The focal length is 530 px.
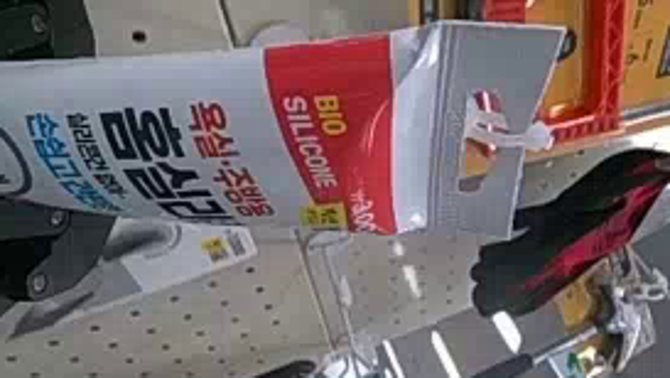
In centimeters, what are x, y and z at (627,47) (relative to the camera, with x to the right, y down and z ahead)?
(13.6, -6.6, 23.9)

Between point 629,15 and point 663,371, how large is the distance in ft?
7.665

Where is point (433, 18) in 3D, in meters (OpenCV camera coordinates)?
(0.038, -0.067, 0.205)

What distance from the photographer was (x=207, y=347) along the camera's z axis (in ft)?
1.501

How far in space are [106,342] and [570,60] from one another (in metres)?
0.367

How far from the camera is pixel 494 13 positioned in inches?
7.90

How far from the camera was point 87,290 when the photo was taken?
0.753 feet

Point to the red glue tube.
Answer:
(158, 136)

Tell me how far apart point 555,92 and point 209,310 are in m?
0.302

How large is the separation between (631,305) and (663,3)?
1.214 ft

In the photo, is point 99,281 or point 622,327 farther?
point 622,327

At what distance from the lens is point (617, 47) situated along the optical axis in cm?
22.5

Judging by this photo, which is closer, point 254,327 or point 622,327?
point 254,327

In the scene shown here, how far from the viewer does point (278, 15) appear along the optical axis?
26.4 cm

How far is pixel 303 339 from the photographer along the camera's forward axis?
1.654 feet

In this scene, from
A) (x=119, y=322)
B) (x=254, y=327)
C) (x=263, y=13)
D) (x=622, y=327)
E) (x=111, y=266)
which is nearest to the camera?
(x=111, y=266)

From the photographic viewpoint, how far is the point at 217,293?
0.408 meters

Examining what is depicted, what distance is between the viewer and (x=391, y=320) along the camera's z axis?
53.8 cm
